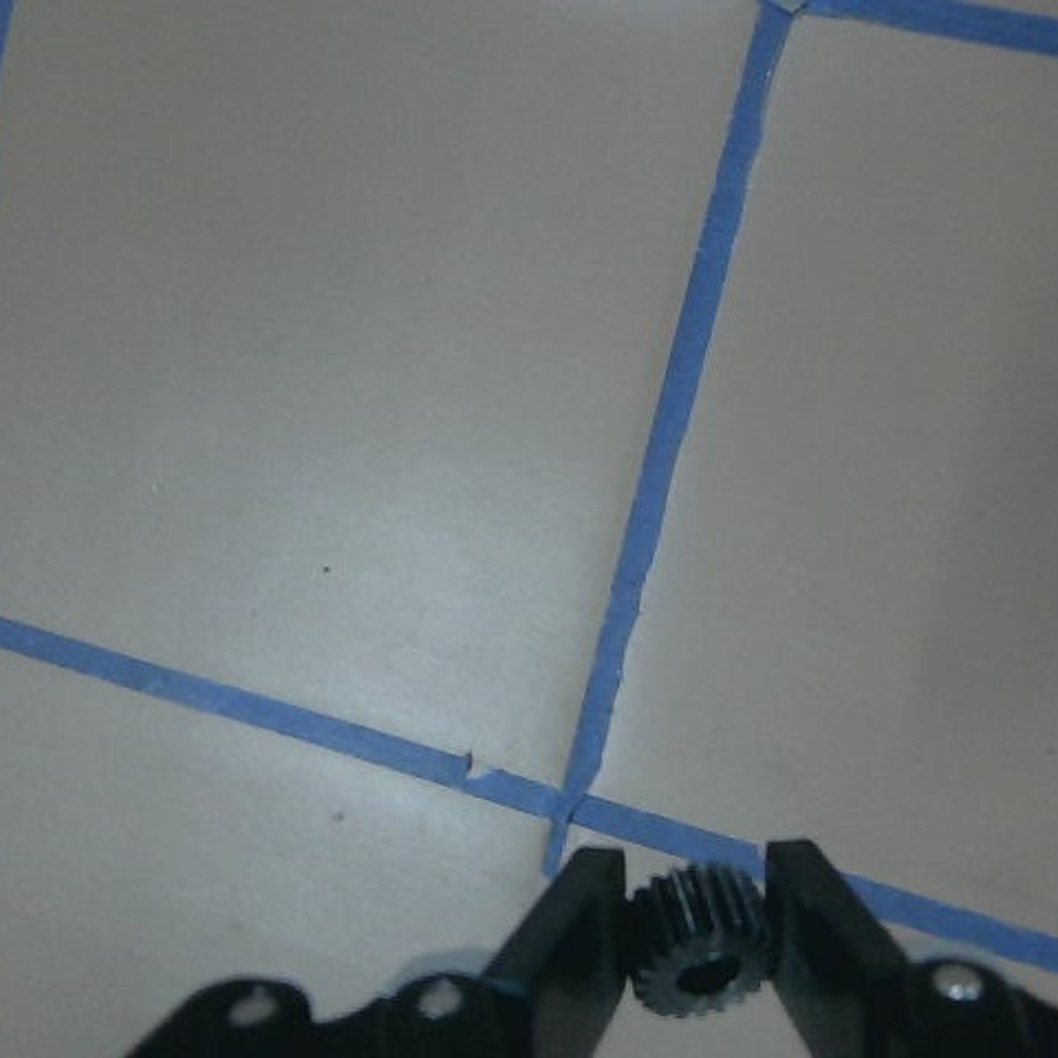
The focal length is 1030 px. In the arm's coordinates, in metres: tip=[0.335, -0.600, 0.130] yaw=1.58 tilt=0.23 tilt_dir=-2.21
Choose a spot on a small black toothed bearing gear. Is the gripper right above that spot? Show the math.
Small black toothed bearing gear: at (693, 944)
Spot straight below the gripper: (744, 740)
Offset right in the image ≈ 0.004 m
Offset up in the image ≈ 0.004 m
Image right, in the arm's axes = (cos(yaw), sin(yaw)) = (cos(1.58), sin(1.58)) = (-0.009, 1.000)
Image up, in the arm's axes = (-sin(yaw), cos(yaw)) = (-1.000, -0.009)
Move = offset right · image right + offset up · image up = 0.004 · (-0.009, 1.000) + 0.004 · (-1.000, -0.009) = (-0.004, 0.004) m
Goal = tip + move = (0.335, -0.600) + (-0.004, 0.004) = (0.331, -0.596) m
Distance to move = √((-0.004)² + 0.004²) = 0.006 m
Lined up (within 0.02 m)? 0.006 < 0.02, so yes
